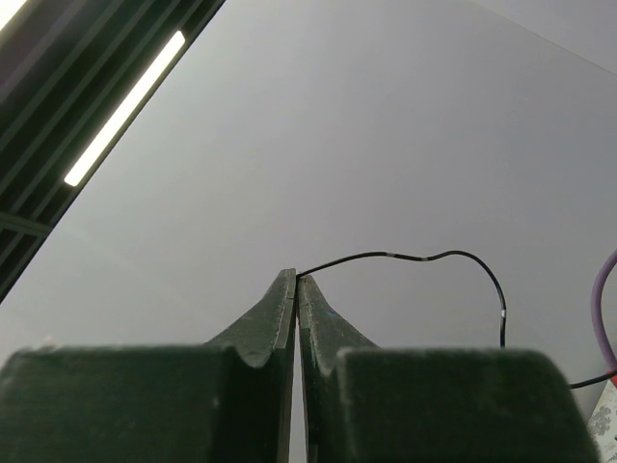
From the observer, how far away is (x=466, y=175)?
705 millimetres

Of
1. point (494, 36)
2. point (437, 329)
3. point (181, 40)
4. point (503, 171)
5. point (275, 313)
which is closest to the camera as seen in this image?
point (275, 313)

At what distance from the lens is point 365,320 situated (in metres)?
0.659

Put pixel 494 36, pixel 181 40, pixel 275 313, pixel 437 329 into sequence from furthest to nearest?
pixel 181 40 > pixel 494 36 > pixel 437 329 > pixel 275 313

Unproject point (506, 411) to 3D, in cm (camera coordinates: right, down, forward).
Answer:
(1.7, 1.4, 3.0)

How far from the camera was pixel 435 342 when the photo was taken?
2.128 ft

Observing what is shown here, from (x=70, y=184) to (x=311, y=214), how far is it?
223.6cm

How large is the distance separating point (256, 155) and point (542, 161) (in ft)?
1.774

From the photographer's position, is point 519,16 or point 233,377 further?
point 519,16

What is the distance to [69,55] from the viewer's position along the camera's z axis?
1886 millimetres

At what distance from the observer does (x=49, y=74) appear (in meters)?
1.850

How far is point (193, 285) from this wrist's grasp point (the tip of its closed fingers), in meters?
0.569

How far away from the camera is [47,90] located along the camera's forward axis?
1.861 metres

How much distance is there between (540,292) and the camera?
0.660 metres

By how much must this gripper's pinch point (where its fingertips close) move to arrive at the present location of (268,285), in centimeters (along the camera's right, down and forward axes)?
(-5.6, 7.3, 52.6)

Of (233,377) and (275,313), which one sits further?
(275,313)

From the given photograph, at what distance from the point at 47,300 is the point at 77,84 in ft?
5.867

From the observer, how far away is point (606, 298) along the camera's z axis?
0.655 meters

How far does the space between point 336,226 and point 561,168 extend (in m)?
0.439

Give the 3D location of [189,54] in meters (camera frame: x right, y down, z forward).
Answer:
(-0.231, -0.374, 0.777)

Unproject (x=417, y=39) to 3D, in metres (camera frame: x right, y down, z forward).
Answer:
(0.239, -0.400, 0.765)

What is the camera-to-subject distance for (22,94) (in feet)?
5.848

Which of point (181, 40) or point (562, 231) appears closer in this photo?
point (562, 231)

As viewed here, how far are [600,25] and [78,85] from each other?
7.346 ft

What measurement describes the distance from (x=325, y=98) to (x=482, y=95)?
0.309 metres

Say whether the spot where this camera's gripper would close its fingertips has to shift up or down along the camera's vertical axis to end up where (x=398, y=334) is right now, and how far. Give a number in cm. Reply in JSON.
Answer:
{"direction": "down", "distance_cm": 15.3}

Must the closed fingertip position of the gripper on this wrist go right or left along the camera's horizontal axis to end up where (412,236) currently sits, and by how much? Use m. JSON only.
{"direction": "right", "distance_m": 0.203}
